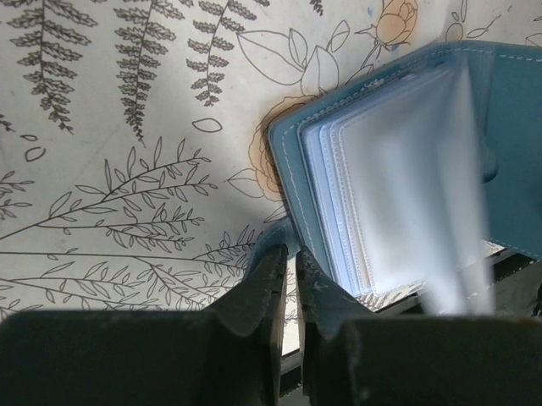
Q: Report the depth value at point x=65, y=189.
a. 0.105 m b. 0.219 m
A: a
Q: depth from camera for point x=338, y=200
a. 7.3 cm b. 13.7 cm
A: b
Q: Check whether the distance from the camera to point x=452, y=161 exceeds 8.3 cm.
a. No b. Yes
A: b
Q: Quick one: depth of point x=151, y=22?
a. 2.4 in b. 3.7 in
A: b
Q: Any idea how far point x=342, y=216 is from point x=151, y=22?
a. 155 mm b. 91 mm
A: b
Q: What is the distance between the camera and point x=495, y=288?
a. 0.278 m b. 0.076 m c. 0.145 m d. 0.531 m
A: a
